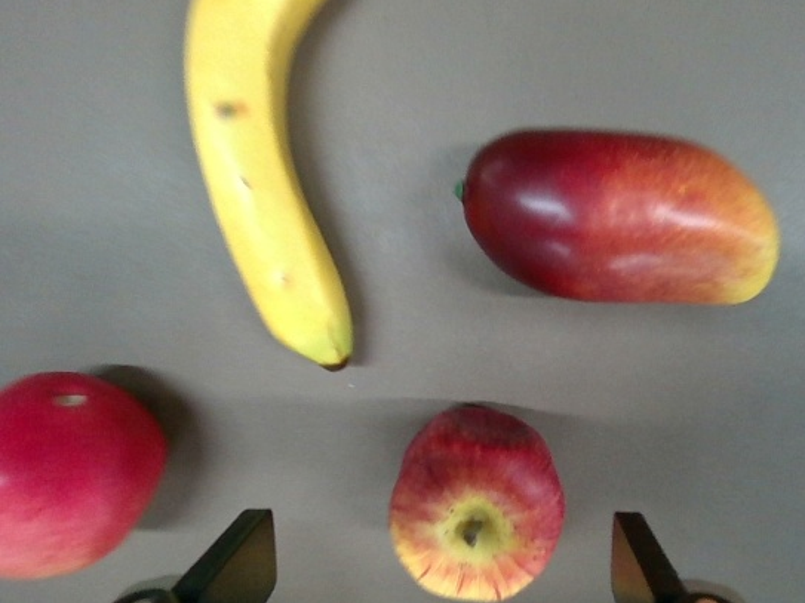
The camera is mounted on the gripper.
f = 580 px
Query: If a detector's box for the apple at [476, 501] landed squarely on the pink-red round fruit at [67, 476], is the box displaced to the left or right of where it belongs?
(A) right
(B) left
Result: (B) left
Query: If the pink-red round fruit at [67, 476] were knocked directly away from the apple at [476, 501], would it slide toward the right or left edge of the picture?
(A) right
(B) left
Result: (B) left
